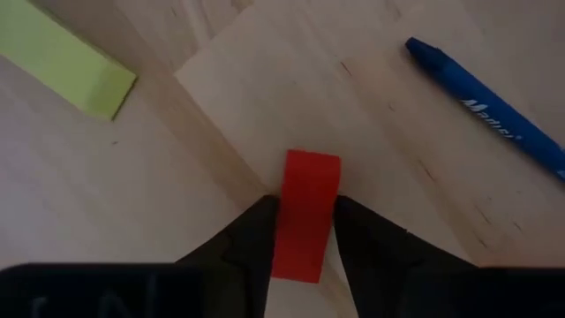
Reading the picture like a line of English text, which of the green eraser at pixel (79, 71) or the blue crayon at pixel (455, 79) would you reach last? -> the blue crayon
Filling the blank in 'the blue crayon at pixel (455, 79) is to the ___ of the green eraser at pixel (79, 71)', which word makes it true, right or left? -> right
